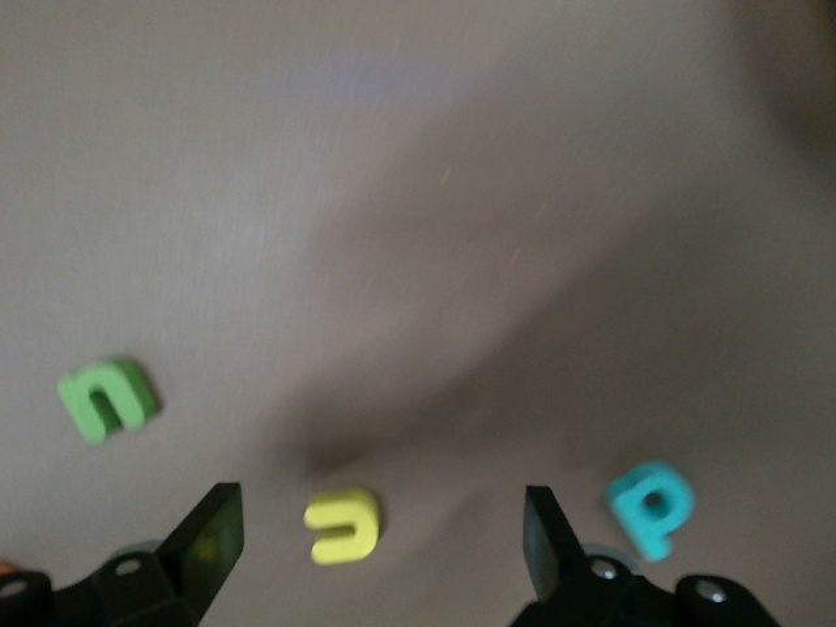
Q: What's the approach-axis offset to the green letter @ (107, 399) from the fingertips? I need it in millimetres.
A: 13mm
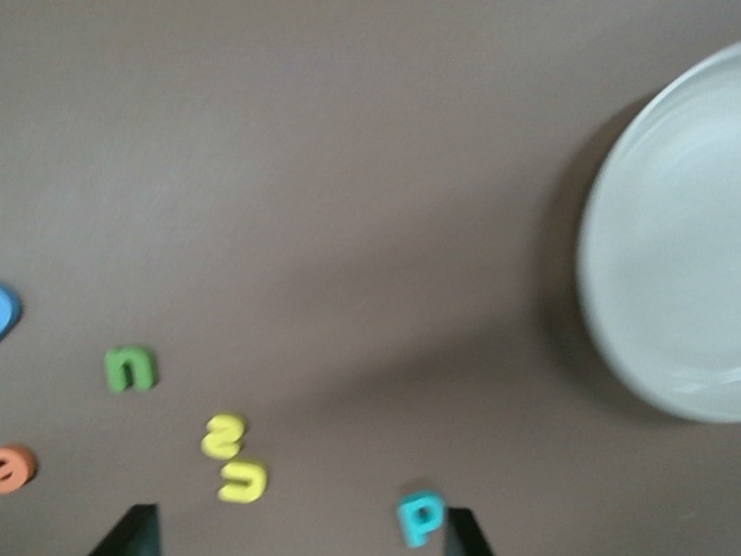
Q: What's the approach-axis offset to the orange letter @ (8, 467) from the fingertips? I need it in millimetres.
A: 135mm
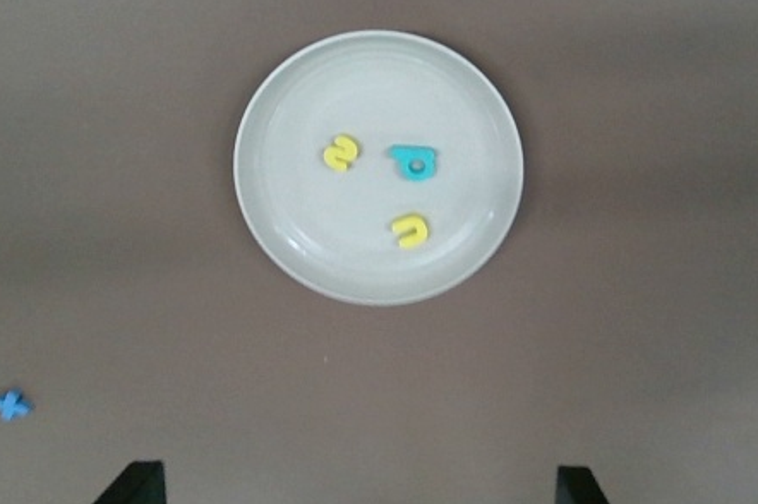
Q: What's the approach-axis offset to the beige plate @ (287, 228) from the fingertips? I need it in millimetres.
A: 330mm
